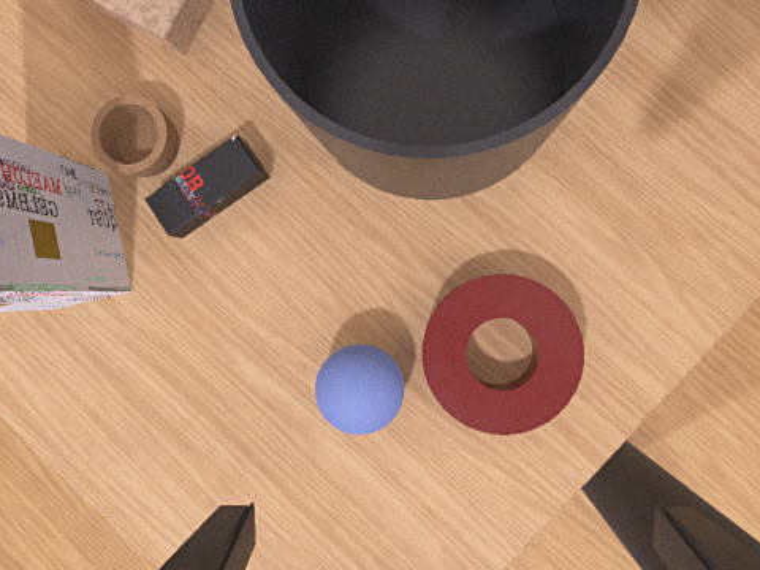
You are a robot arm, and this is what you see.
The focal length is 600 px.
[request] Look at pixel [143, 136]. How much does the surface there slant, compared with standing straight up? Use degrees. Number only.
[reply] 90
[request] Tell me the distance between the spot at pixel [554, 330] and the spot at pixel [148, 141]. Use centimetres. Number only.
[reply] 21.3
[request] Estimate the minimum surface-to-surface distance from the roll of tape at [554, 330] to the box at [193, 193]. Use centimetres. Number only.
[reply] 10.1
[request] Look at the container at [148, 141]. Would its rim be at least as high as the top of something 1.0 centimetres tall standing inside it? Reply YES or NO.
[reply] YES
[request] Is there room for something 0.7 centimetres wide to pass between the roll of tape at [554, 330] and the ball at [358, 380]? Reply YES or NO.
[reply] YES
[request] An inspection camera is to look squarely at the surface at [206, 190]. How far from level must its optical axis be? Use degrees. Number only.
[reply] 90
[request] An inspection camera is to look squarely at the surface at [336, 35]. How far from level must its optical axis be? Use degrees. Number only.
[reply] 90
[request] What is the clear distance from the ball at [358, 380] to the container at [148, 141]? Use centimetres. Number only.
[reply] 12.1
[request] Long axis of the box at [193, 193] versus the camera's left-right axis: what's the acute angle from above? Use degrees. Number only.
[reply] 34
